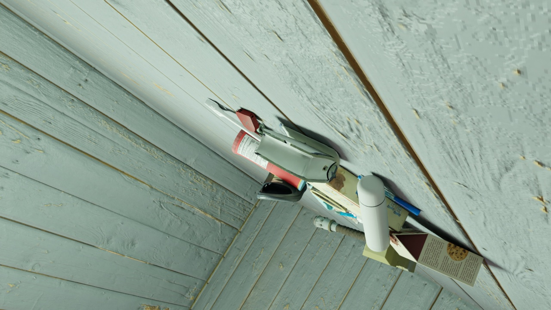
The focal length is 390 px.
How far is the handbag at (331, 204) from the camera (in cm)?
134.0
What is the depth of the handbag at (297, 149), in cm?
81.6
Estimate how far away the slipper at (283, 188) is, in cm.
113.3
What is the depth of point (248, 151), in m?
1.01
